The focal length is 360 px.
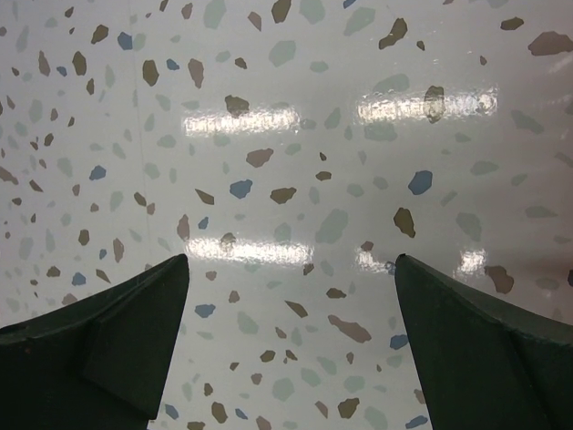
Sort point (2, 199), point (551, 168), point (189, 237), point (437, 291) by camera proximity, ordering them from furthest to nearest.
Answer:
point (2, 199) > point (189, 237) > point (551, 168) > point (437, 291)

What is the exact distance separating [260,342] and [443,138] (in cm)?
18.9

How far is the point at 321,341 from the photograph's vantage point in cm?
25.0

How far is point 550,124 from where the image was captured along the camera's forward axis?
0.610 feet

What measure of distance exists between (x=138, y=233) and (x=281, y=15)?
19.7cm

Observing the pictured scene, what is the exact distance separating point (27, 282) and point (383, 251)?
34.5 cm

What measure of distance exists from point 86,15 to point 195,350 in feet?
0.915

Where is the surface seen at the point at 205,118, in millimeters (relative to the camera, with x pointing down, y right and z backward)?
(-69, -58, -259)

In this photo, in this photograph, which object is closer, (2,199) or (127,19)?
(127,19)

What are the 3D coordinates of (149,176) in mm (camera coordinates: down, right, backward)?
(-30, -107, -284)

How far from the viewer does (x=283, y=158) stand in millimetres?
242

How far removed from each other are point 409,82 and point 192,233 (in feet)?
0.604

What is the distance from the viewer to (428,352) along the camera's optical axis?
11.1cm

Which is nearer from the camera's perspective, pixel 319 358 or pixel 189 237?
pixel 319 358

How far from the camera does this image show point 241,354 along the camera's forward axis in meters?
0.276

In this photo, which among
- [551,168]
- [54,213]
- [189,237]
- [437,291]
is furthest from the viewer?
[54,213]

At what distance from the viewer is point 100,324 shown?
0.082 meters

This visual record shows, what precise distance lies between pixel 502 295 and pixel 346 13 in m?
0.192

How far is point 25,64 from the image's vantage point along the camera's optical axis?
12.34 inches

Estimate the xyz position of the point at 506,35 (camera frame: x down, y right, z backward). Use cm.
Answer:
(-9.6, 11.7, -18.8)

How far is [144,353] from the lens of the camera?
0.347 feet

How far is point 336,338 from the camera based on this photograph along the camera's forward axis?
0.807ft

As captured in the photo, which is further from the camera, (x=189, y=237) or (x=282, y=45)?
(x=189, y=237)
